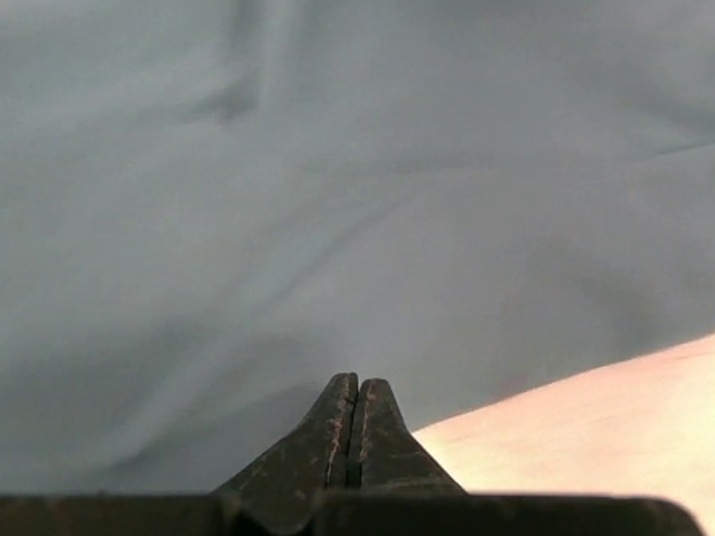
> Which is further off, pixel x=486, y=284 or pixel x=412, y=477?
Pixel x=486, y=284
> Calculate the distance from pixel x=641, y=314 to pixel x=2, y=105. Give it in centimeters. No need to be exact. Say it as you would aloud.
Twenty-one centimetres
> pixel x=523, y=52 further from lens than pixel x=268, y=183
Yes
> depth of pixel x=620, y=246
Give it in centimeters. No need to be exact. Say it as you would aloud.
Twenty-three centimetres
